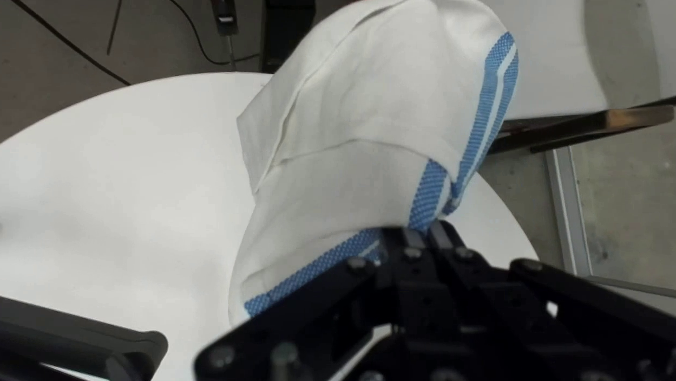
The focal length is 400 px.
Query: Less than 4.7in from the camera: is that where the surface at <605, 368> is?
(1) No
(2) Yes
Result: 2
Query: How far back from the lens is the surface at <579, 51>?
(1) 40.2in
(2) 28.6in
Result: 1
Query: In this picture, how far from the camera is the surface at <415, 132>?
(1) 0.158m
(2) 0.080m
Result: 1
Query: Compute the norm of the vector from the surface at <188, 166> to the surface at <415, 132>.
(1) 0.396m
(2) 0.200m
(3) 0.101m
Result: 1
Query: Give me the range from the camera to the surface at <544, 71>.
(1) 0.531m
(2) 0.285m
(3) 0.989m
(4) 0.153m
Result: 3
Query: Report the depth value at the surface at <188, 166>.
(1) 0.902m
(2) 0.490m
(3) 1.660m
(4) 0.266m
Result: 2
